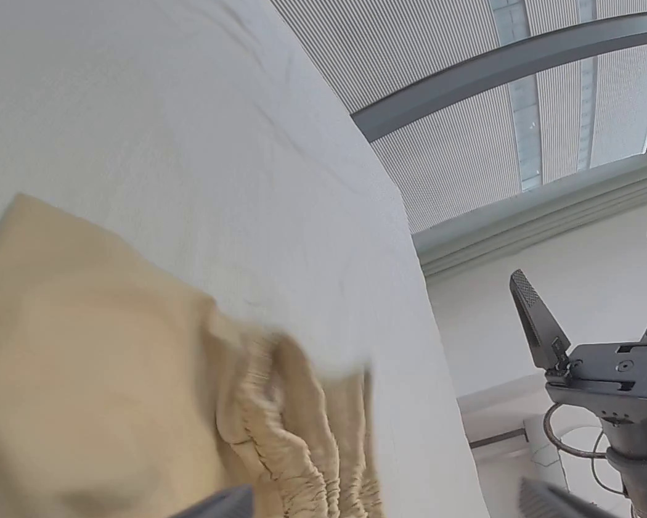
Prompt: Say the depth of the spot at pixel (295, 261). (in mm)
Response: I'd estimate 373 mm.

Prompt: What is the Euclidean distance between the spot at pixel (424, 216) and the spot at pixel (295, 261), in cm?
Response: That's roughly 149.3 cm.

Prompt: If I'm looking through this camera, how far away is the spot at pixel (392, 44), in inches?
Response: 43.2 in from the camera.

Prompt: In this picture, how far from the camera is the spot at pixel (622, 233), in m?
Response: Close to 1.430 m.

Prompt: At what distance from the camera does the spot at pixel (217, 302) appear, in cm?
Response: The camera is 24.4 cm from the spot at pixel (217, 302).

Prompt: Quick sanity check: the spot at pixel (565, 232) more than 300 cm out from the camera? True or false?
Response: false

